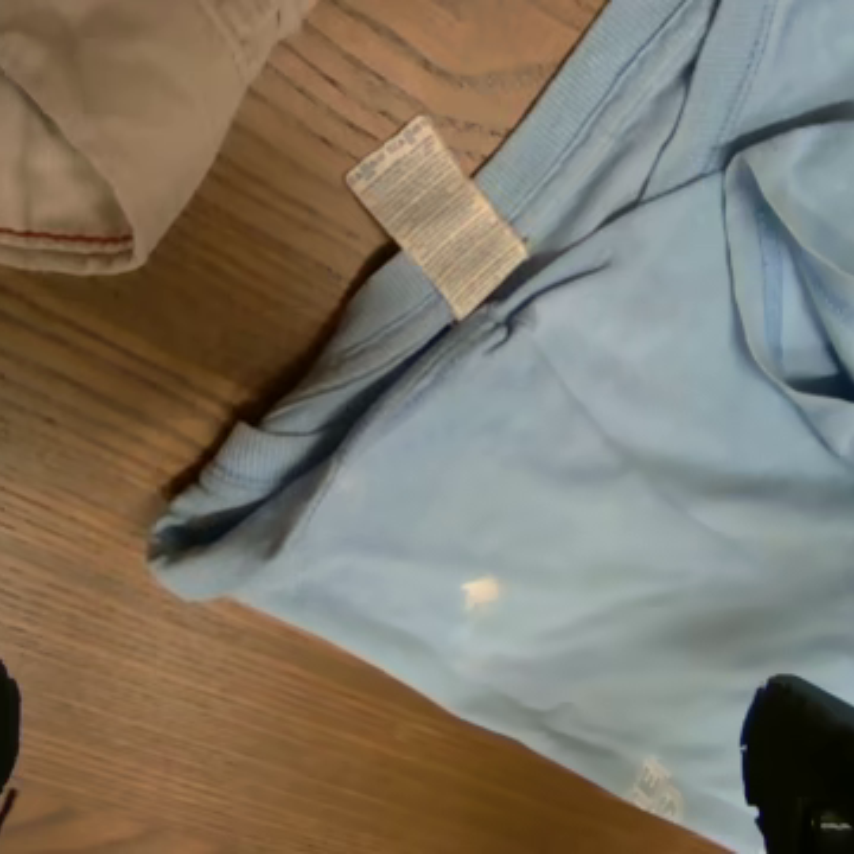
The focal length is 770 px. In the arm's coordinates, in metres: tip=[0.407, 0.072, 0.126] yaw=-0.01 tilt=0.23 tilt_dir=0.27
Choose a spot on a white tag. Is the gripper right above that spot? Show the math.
White tag: at (413, 188)
Going straight down, the gripper lands at: (280, 372)
Error right in the picture ~ 0.037 m
Error up in the picture ~ 0.048 m
Picture right, in the arm's axes = (cos(yaw), sin(yaw)) = (cos(-0.01), sin(-0.01)) = (1.000, -0.010)
Picture up, in the arm's axes = (-sin(yaw), cos(yaw)) = (0.010, 1.000)
Move = error right * picture right + error up * picture up = 0.037 * (1.000, -0.010) + 0.048 * (0.010, 1.000) = (0.037, 0.048) m
New position = tip + move = (0.407, 0.072) + (0.037, 0.048) = (0.444, 0.120) m
Length of the move = sqrt(0.037**2 + 0.048**2) = 0.061 m
Lined up (within 0.02 m)? 0.061 >= 0.02, so no
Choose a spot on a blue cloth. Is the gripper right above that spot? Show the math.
Blue cloth: at (750, 461)
Going straight down, the gripper lands at: (280, 372)
Error right in the picture ~ 0.150 m
Error up in the picture ~ -0.038 m
Picture right, in the arm's axes = (cos(yaw), sin(yaw)) = (cos(-0.01), sin(-0.01)) = (1.000, -0.010)
Picture up, in the arm's axes = (-sin(yaw), cos(yaw)) = (0.010, 1.000)
Move = error right * picture right + error up * picture up = 0.150 * (1.000, -0.010) + (-0.038) * (0.010, 1.000) = (0.150, -0.040) m
New position = tip + move = (0.407, 0.072) + (0.150, -0.040) = (0.557, 0.032) m
Length of the move = sqrt(0.150**2 + (-0.040)**2) = 0.155 m
Lined up (within 0.02 m)? 0.155 >= 0.02, so no
